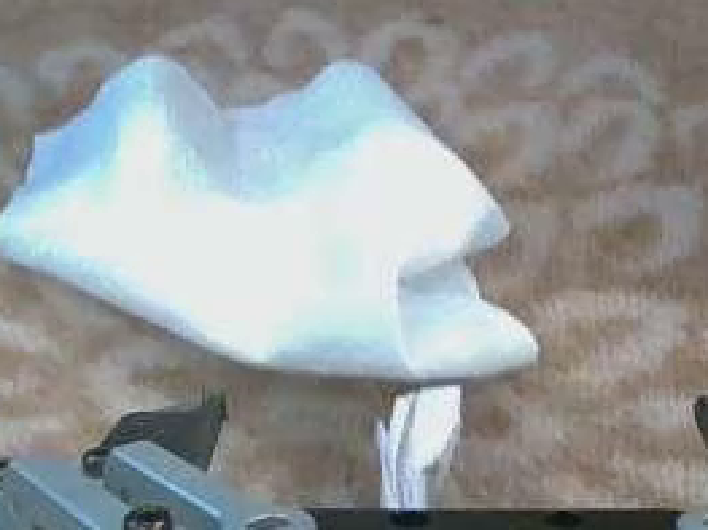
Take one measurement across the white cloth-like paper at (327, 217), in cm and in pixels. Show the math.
Real span ≈ 15.5 cm
Edge pixels: (18, 190), (503, 233)
Span in the image = √((503 - 18)² + (233 - 190)²) = 487 px
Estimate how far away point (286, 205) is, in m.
0.315
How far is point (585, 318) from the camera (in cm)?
30.9
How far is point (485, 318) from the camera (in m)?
0.288
